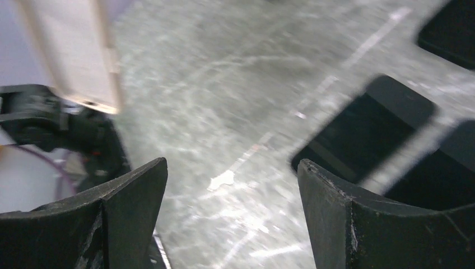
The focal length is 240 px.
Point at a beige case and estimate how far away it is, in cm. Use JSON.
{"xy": [66, 23], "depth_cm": 17.0}
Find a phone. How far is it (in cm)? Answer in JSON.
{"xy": [388, 112], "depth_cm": 25.2}
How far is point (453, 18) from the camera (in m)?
0.254
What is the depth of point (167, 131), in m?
0.393
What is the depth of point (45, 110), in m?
0.350
